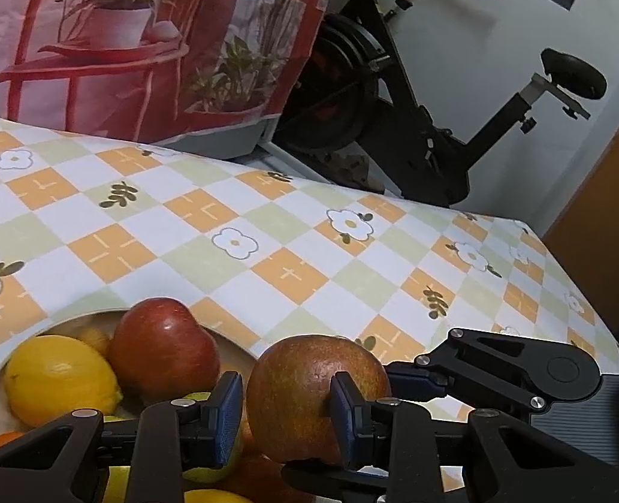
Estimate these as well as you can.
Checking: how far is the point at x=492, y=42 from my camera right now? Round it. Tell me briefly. From the viewpoint of this photo, the point at x=492, y=42 is 133 centimeters away.
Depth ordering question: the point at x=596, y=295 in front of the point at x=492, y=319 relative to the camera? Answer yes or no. No
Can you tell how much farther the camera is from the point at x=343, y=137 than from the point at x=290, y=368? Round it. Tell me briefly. Depth-wise, the point at x=343, y=137 exceeds the point at x=290, y=368 by 131 centimeters.
